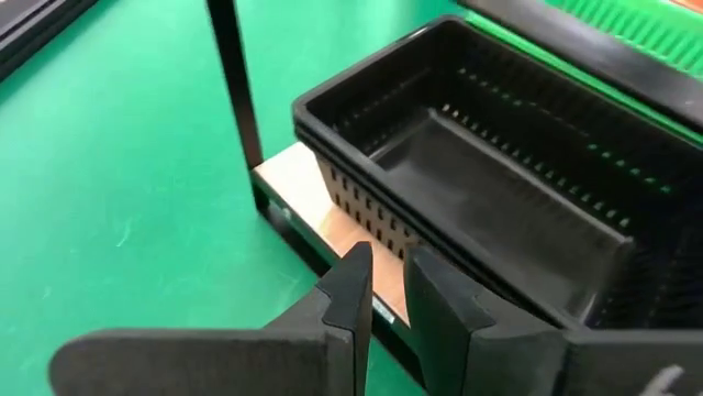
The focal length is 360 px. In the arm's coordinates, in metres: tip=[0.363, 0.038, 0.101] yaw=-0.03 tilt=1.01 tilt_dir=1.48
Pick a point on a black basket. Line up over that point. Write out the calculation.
Black basket: pixel (487, 161)
Where the gripper would land: (356, 351)
Offset right in the image ≈ 0.062 m
Offset up in the image ≈ 0.079 m
Image right, in the arm's axes = (cos(yaw), sin(yaw)) = (cos(-0.03), sin(-0.03)) = (1.000, -0.030)
Image up, in the arm's axes = (-sin(yaw), cos(yaw)) = (0.030, 1.000)
Move = offset right × image right + offset up × image up = 0.062 × (1.000, -0.030) + 0.079 × (0.030, 1.000) = (0.064, 0.077) m
New position = tip + move = (0.363, 0.038) + (0.064, 0.077) = (0.427, 0.115) m
Length of the move = √(0.064² + 0.077²) = 0.100 m
Already lined up (within 0.02 m)? 0.100 ≥ 0.02, so no
